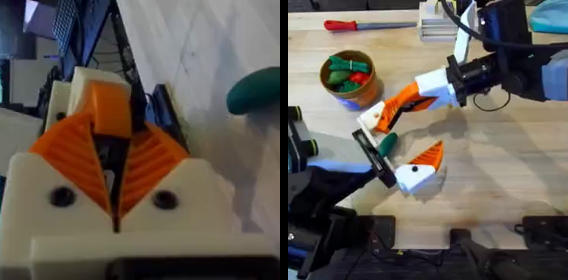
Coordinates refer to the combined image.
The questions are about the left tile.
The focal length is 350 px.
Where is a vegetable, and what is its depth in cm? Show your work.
Pixel: (266, 88)
Edge pixels: (257, 71), (273, 105)
Size in pixels = √((273 − 257)² + (105 − 71)²) = 38 px
Real size ≈ 3.0 cm
Depth = focal length × real size ÷ size in pixels = 350 × 3.0 ÷ 38 = 27.6 cm
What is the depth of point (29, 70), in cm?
296.7
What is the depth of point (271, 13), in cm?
31.4
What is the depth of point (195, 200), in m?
0.143
